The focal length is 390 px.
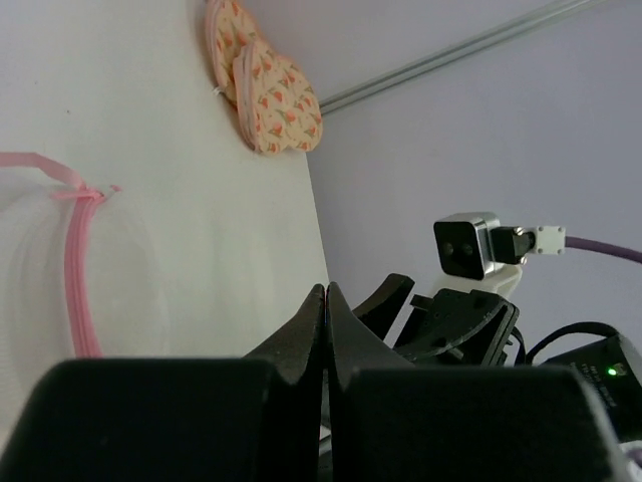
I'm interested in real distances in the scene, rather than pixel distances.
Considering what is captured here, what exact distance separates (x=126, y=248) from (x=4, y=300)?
111 millimetres

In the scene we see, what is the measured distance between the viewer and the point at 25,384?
249 millimetres

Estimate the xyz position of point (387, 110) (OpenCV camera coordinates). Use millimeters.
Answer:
(140, -302, 899)

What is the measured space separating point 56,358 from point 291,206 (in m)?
0.503

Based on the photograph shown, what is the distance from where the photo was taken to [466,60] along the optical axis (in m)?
0.844

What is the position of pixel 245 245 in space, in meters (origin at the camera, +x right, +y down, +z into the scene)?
(-0.112, 0.004, 0.545)

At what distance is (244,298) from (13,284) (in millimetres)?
272

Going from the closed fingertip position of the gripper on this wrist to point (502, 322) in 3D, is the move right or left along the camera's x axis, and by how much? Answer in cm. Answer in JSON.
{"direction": "right", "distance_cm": 9.6}

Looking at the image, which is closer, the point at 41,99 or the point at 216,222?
the point at 41,99

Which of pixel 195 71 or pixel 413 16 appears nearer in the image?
pixel 195 71

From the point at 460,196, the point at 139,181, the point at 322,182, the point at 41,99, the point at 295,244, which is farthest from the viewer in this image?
the point at 322,182

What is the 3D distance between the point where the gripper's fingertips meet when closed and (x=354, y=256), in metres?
0.718

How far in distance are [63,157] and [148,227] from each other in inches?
3.76

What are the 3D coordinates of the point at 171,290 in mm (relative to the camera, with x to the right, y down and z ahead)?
(-154, 47, 389)

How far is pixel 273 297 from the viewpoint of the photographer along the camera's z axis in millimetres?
578

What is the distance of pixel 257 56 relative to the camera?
0.613 meters

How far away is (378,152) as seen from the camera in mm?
888

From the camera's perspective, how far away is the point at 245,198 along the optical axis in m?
0.582

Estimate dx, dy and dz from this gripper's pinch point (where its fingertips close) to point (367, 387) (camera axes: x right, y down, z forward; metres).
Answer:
(0.005, -0.006, -0.116)

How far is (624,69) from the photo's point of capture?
0.718 m

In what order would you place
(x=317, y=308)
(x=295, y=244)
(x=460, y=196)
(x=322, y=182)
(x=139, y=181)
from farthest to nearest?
(x=322, y=182) → (x=460, y=196) → (x=295, y=244) → (x=139, y=181) → (x=317, y=308)

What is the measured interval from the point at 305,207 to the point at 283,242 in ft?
0.536

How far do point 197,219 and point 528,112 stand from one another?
67.5 cm

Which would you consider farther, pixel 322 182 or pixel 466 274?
pixel 322 182

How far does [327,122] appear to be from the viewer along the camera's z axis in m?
0.959

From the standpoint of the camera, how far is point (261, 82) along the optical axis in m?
0.644

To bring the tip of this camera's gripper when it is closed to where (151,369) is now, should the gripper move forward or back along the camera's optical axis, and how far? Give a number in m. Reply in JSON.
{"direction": "back", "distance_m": 0.115}
